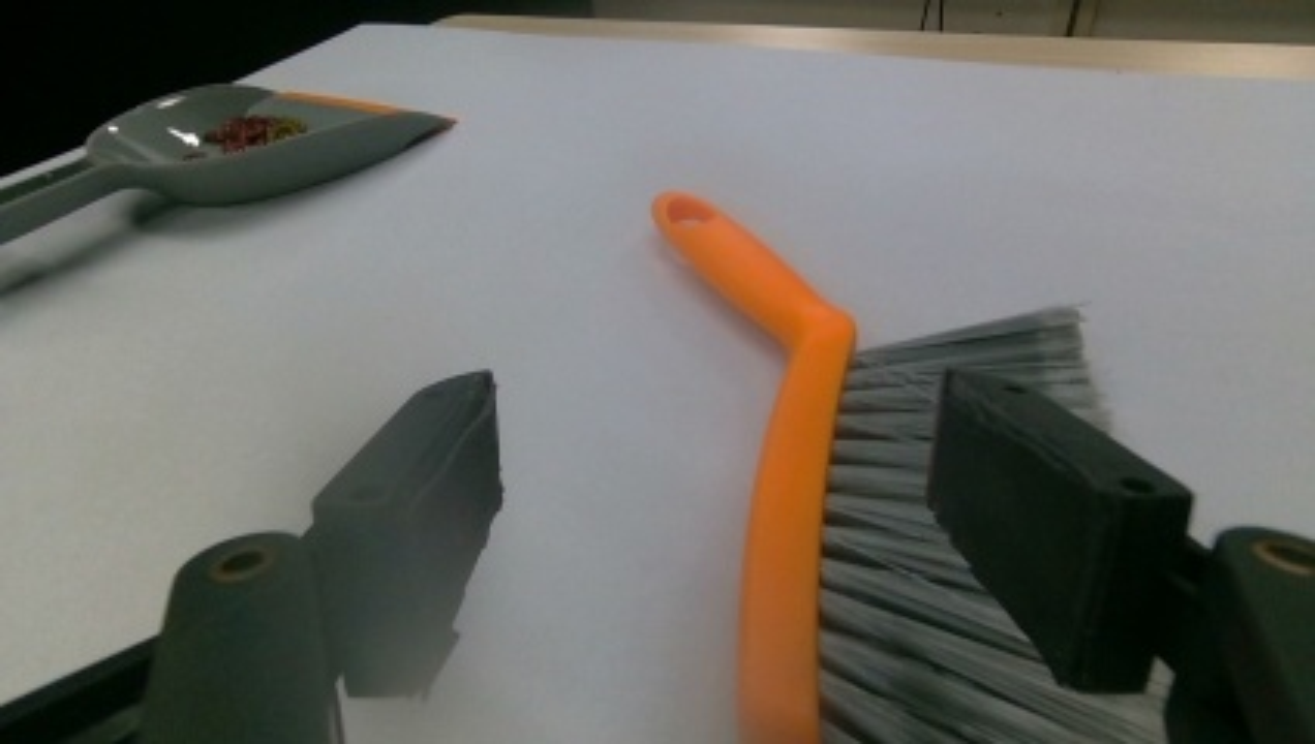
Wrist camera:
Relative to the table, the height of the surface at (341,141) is 1.6cm.
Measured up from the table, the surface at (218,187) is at 1.9cm.
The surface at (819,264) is 0.0cm above the table.
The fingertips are 6.0cm off the table.
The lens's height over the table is 14.1cm.
